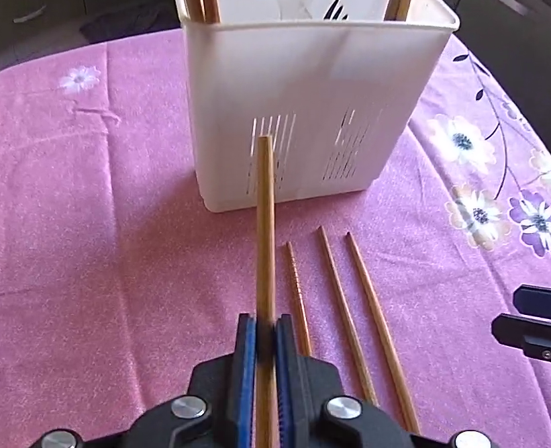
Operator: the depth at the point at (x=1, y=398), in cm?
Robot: 20.5 cm
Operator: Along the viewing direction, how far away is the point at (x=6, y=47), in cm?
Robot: 132.2 cm
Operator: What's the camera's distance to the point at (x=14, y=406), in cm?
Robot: 20.4 cm
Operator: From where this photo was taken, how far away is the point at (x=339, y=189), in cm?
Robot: 30.6 cm
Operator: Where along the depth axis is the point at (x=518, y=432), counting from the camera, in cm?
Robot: 22.9 cm
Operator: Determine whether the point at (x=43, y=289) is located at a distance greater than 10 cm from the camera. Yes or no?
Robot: Yes
